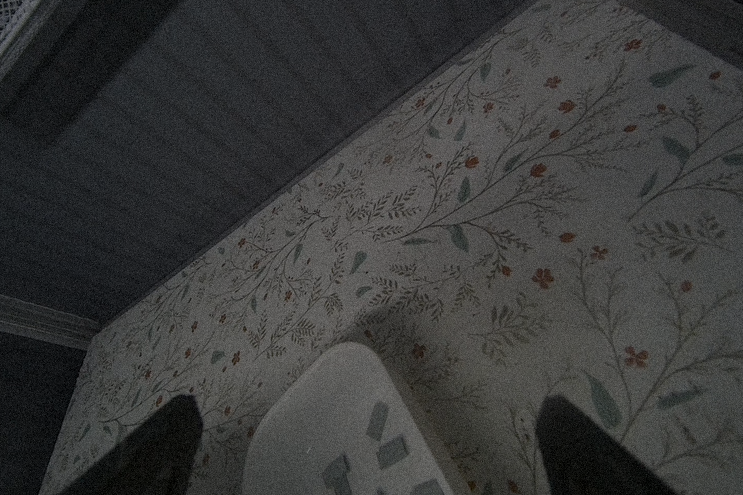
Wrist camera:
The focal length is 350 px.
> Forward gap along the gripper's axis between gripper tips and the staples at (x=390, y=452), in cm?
12.0
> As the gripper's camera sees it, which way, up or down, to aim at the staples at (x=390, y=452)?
down
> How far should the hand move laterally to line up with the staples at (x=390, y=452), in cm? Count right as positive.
+2.1
